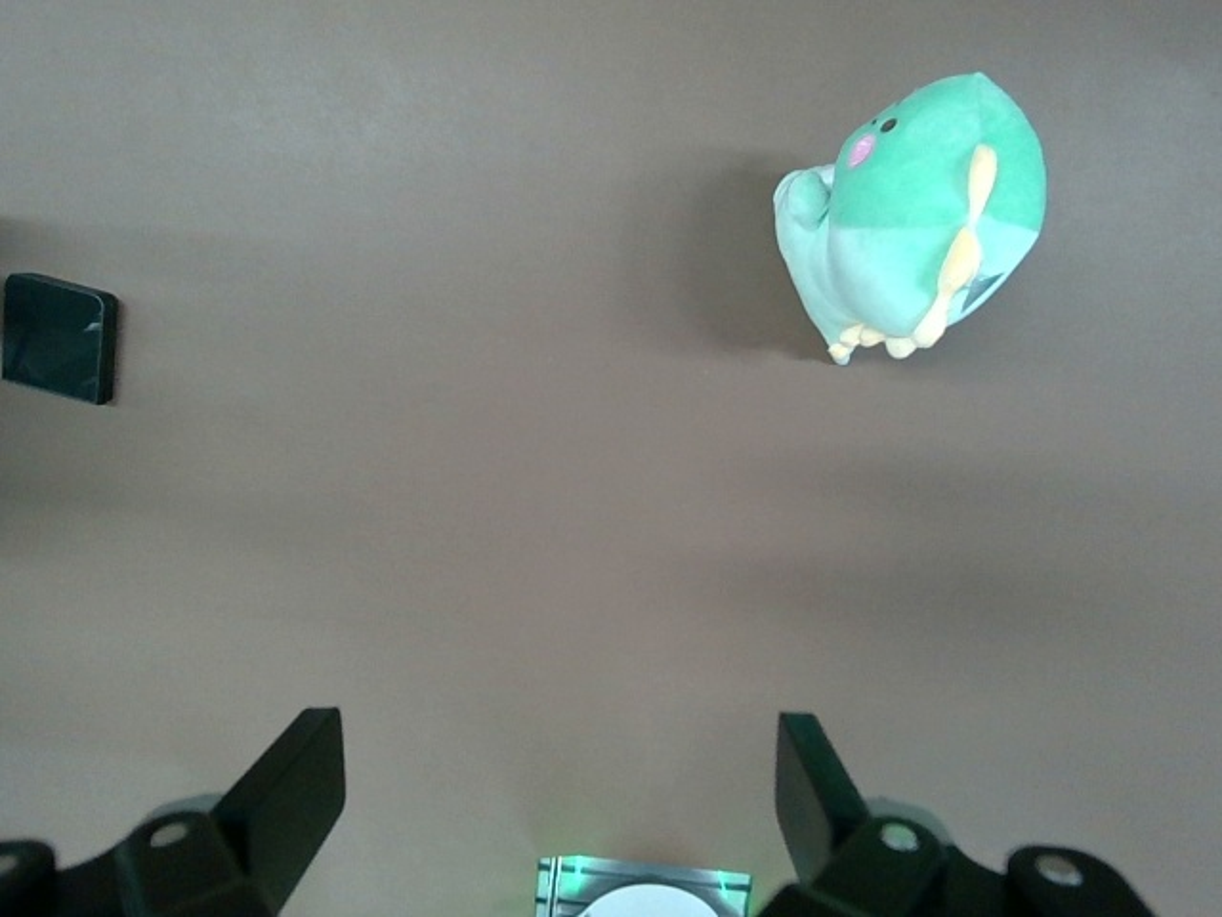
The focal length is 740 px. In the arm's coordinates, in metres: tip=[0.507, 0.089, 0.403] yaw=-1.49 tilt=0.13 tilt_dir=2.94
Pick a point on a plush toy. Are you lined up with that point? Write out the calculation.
Plush toy: at (902, 234)
Going straight down, the gripper lands at: (615, 412)
Gap right in the image ≈ 0.146 m
Gap up in the image ≈ 0.119 m
Image right, in the arm's axes = (cos(yaw), sin(yaw)) = (cos(-1.49), sin(-1.49)) = (0.081, -0.997)
Image up, in the arm's axes = (-sin(yaw), cos(yaw)) = (0.997, 0.081)
Move = gap right · image right + gap up · image up = 0.146 · (0.081, -0.997) + 0.119 · (0.997, 0.081) = (0.130, -0.136) m
New position = tip + move = (0.507, 0.089) + (0.130, -0.136) = (0.637, -0.047) m
Distance to move = √(0.130² + (-0.136)²) = 0.188 m
Lined up (within 0.02 m)? 0.188 ≥ 0.02, so no
